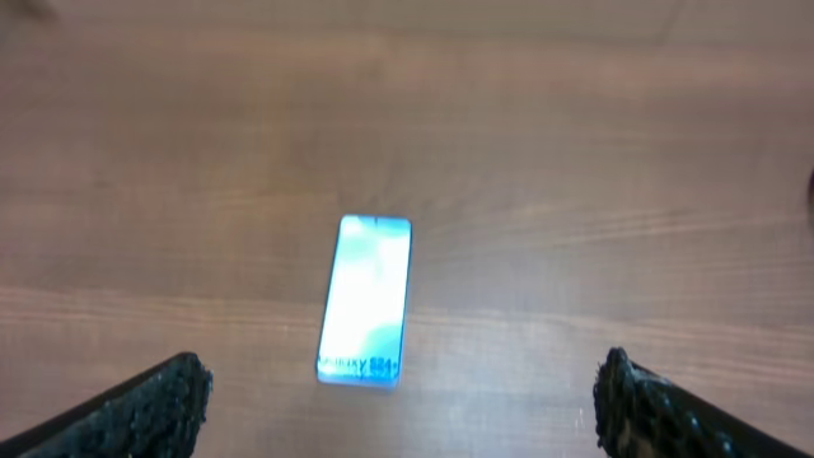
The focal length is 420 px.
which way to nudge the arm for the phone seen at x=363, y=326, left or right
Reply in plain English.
Confirmed: left.

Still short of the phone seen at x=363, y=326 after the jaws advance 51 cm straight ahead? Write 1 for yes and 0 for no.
0

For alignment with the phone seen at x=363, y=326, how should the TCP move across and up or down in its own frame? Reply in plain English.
Go 4.1 cm to the left and 17.3 cm down.

